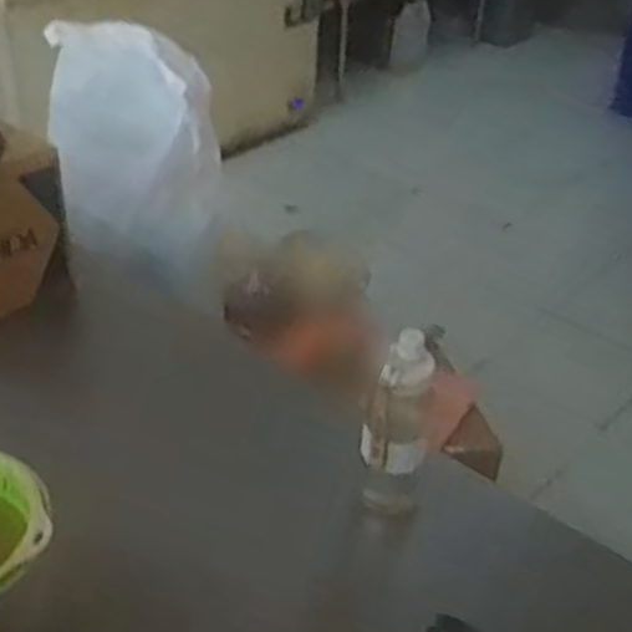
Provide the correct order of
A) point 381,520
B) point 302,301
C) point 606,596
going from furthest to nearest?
1. point 302,301
2. point 381,520
3. point 606,596

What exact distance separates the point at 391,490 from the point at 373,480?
0.028 m

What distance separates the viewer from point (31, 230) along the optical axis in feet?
4.663

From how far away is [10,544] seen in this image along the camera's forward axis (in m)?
0.899

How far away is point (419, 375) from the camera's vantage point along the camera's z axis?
3.359 feet

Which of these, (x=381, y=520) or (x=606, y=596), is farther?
(x=381, y=520)

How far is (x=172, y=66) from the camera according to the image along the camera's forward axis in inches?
68.21

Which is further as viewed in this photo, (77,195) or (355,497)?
(77,195)

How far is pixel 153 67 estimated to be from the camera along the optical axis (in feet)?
5.672

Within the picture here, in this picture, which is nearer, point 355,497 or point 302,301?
point 355,497

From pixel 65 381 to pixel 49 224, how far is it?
35.2 centimetres

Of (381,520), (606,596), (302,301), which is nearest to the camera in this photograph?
(606,596)

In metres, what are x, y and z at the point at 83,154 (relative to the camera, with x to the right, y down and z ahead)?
(-0.441, -0.305, 1.794)

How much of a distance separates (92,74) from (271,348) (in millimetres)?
689

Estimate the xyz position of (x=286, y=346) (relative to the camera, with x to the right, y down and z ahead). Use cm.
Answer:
(-6.4, 6.8, 205.7)

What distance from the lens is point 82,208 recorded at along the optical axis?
178.0 cm

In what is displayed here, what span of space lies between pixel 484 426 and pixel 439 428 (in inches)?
5.49

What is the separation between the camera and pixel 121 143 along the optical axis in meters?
1.767

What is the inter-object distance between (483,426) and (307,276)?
0.524 metres

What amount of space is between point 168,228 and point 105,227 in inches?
5.11

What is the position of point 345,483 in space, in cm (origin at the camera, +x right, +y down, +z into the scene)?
(3.8, 21.7, 120.5)

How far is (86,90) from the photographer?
1801 millimetres

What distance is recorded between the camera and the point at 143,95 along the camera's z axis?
1746 mm
